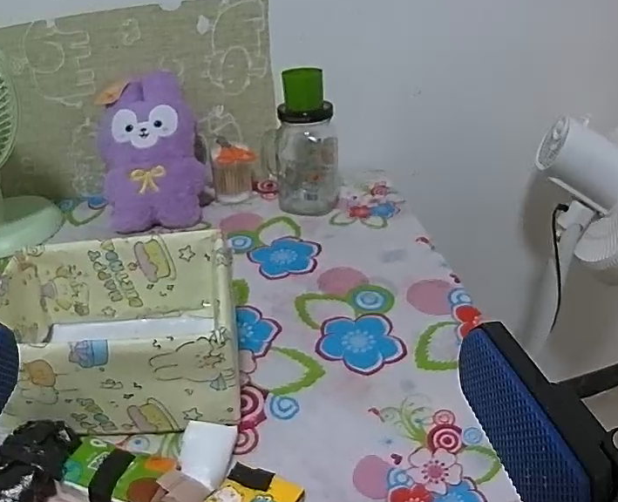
Estimate depth: the spot at (190, 311). Use cm. Number only. Answer: 49.9
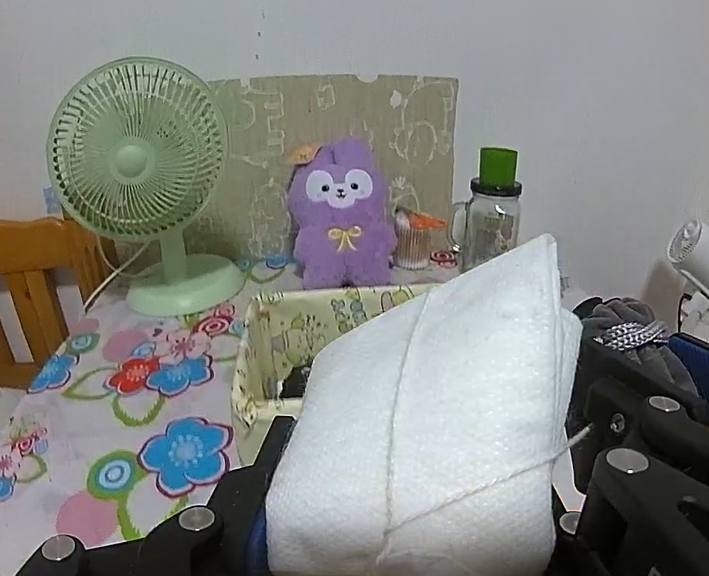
Estimate depth: the spot at (293, 77). Use cm. Number only. Answer: 65.0
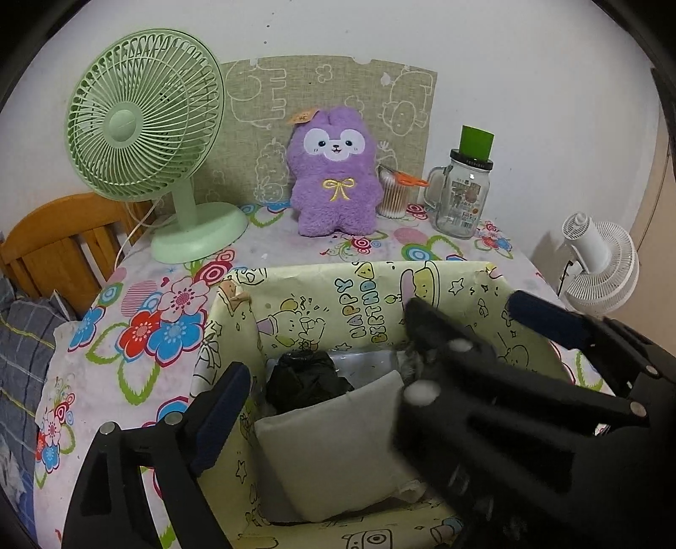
Estimate depth: the spot at (170, 145). Use cm. Number only. Answer: 19.4
